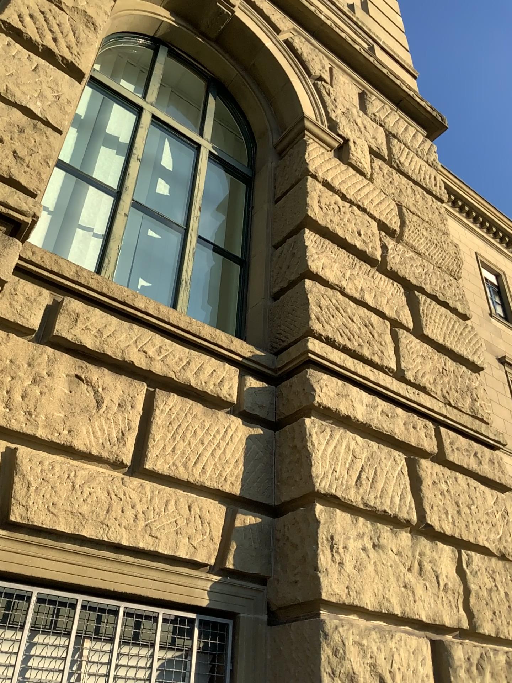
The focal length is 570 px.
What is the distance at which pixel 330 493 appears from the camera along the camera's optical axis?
2.94 meters

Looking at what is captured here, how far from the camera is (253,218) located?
15.3 ft

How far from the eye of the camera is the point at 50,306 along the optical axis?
109 inches

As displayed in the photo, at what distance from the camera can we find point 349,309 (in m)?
3.86

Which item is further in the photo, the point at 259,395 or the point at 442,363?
the point at 442,363

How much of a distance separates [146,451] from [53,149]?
1.58 m

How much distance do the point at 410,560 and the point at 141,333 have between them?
187 centimetres

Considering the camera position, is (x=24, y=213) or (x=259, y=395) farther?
(x=259, y=395)

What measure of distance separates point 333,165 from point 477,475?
265 centimetres

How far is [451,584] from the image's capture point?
3.12 meters

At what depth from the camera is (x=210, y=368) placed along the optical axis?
10.5ft

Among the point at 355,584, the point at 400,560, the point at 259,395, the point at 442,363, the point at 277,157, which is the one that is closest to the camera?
the point at 355,584

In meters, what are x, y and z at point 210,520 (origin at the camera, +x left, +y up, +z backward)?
(0.22, -0.92, -2.81)

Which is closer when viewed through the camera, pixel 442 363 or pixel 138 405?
pixel 138 405

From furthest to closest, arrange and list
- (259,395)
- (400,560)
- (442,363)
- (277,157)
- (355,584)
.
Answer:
1. (277,157)
2. (442,363)
3. (259,395)
4. (400,560)
5. (355,584)

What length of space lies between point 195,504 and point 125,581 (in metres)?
0.48

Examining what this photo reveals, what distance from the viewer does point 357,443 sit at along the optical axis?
129 inches

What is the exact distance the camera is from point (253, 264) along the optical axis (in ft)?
14.3

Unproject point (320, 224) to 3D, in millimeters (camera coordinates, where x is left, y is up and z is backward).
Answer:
(-473, 804, -4125)

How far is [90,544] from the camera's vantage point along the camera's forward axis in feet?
7.91

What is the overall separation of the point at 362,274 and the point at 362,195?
3.30ft

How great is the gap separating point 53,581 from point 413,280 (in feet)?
11.4

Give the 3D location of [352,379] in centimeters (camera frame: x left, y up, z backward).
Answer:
(-60, -28, -352)
